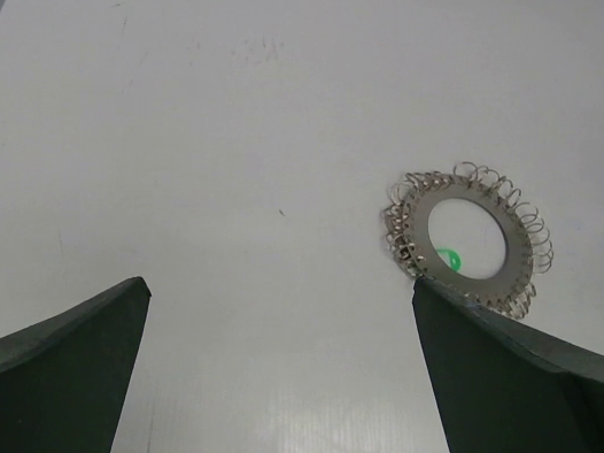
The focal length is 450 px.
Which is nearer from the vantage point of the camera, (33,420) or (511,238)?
(33,420)

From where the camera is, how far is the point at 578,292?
439 millimetres

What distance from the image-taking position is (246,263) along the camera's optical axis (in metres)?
0.372

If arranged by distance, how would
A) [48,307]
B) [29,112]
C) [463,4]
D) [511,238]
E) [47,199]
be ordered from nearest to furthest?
[48,307], [47,199], [29,112], [511,238], [463,4]

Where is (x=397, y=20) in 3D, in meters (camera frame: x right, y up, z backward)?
(0.113, 0.245, -0.541)

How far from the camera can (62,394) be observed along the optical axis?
9.0 cm

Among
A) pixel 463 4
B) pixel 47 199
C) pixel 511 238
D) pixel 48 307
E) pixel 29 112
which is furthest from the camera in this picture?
pixel 463 4

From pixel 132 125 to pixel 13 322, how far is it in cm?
19.0

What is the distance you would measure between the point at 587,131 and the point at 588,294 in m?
0.210

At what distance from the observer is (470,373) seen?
10.6 cm

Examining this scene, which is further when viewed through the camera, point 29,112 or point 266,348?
point 29,112

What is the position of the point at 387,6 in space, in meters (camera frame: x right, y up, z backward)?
(0.103, 0.265, -0.548)

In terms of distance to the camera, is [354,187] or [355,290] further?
[354,187]

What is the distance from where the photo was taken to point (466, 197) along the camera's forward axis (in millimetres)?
453

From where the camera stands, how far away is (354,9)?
532mm

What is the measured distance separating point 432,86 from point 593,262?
24.6 centimetres

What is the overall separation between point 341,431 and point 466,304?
25.5 centimetres

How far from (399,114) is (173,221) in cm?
26.0

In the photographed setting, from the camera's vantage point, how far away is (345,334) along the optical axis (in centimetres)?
36.7

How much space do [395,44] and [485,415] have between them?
497mm

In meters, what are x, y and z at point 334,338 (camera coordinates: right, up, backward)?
(0.026, -0.090, -0.363)

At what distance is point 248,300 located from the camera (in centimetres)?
36.0

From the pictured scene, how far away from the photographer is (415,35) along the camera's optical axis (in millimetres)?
537
